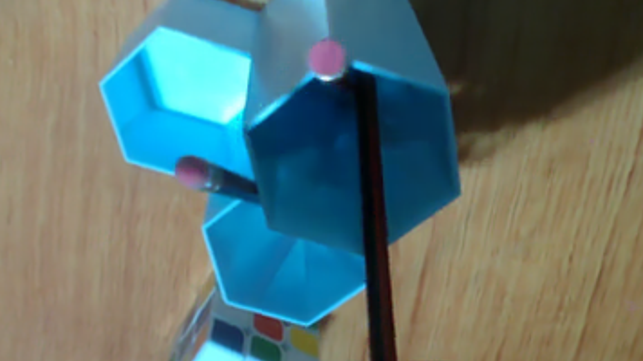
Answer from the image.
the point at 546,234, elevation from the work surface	0.000 m
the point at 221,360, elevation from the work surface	0.056 m
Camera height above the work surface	0.318 m
